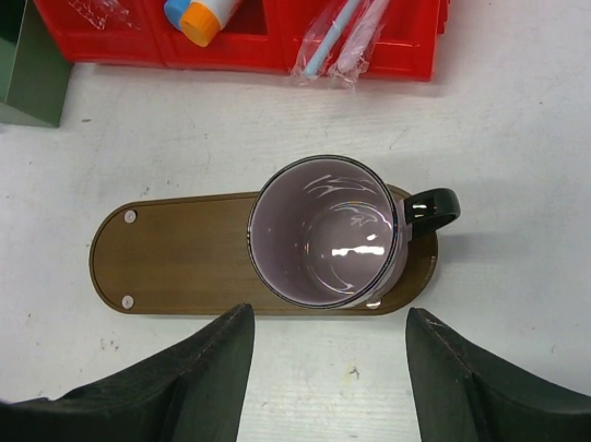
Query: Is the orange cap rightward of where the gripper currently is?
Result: Nope.
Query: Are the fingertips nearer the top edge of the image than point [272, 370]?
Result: Yep.
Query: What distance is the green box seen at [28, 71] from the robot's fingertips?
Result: approx 43.9 cm
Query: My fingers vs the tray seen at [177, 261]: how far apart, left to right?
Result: Roughly 13.2 cm to the left.
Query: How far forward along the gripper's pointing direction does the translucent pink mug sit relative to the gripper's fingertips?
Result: Approximately 14.6 cm.
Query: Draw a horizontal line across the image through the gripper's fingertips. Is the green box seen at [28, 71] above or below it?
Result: The green box seen at [28, 71] appears above the gripper's fingertips in the image.
